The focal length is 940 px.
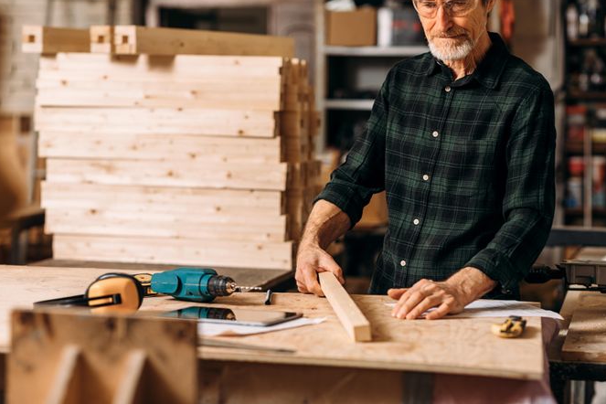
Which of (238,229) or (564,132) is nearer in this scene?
(238,229)

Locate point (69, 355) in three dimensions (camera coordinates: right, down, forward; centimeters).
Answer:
(-45, 29, 181)

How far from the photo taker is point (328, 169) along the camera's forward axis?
6296 millimetres

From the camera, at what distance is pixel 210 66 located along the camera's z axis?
3.86m

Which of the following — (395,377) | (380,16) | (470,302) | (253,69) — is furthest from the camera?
(380,16)

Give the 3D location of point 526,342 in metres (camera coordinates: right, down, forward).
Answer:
(0.51, 0.32, 2.14)

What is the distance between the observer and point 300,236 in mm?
4008

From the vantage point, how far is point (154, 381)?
1.81 metres

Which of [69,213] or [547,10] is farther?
[547,10]

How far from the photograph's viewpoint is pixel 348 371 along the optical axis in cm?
206

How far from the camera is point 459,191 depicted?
293cm

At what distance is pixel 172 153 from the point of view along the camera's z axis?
394 centimetres

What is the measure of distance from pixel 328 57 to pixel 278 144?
445cm

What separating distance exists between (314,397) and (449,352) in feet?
1.01

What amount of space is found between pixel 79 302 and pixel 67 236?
5.95 feet

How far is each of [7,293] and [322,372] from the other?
1109 millimetres

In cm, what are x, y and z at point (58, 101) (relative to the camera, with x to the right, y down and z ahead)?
(-104, -43, 402)

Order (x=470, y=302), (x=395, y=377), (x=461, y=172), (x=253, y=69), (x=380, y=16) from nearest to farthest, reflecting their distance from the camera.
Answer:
(x=395, y=377), (x=470, y=302), (x=461, y=172), (x=253, y=69), (x=380, y=16)

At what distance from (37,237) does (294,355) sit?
6.49 meters

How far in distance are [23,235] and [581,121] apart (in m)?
4.91

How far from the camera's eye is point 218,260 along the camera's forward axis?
3.95m

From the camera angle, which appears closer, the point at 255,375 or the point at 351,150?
the point at 255,375

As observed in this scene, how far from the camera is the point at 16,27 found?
8.72 meters
